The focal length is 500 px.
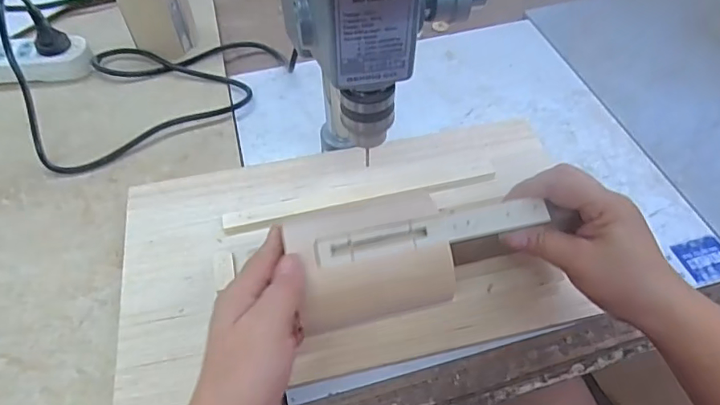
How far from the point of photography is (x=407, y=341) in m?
0.356

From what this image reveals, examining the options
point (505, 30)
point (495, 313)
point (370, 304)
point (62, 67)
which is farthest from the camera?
point (505, 30)

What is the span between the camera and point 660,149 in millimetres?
519

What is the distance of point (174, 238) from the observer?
1.389 ft

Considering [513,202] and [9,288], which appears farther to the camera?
[9,288]

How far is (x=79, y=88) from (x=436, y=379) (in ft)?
1.624

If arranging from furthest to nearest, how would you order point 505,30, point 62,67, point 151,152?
point 505,30 > point 62,67 > point 151,152

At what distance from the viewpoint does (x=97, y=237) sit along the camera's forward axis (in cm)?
45.7

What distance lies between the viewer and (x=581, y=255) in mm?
306

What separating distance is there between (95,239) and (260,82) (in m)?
0.251

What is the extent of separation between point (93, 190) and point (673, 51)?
0.685 m

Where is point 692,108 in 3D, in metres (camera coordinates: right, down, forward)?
(0.369, -0.104, 0.555)

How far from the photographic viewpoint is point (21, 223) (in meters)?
0.465

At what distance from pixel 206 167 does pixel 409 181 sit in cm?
20.9

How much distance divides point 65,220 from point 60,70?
216 millimetres

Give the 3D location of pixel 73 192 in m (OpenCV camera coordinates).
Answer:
(-0.280, -0.010, 0.489)

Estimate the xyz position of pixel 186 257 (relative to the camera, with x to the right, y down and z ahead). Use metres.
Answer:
(-0.143, 0.046, 0.413)

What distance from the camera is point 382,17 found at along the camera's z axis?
0.777 ft

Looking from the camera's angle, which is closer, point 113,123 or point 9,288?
point 9,288

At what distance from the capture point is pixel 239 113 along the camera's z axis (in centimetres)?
56.2

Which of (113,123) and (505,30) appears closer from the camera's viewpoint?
(113,123)

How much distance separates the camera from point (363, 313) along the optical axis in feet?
1.013

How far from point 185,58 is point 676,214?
0.561 m
